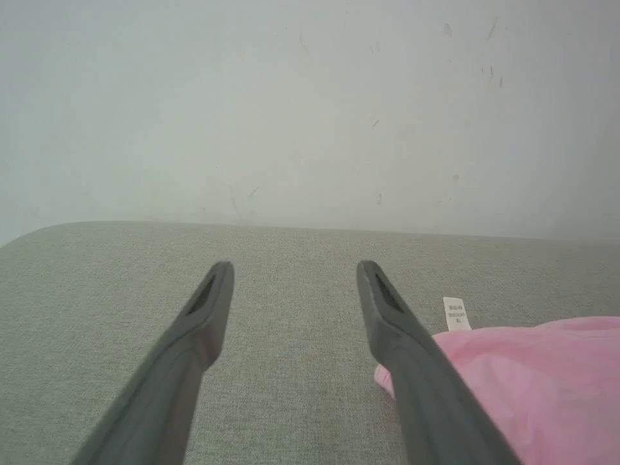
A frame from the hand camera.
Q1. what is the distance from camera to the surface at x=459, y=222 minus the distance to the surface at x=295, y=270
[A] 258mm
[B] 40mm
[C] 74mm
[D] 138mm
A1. [A]

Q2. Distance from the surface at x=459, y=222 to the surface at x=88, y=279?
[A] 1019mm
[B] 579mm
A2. [B]

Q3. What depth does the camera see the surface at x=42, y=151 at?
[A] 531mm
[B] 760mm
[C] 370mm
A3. [A]

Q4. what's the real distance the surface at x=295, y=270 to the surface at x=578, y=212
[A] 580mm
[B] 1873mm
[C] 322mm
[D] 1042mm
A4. [A]

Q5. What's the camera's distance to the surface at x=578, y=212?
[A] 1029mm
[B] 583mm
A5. [B]

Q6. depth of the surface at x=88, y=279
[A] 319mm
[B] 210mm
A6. [A]

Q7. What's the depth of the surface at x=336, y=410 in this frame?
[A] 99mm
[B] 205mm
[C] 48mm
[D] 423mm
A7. [B]

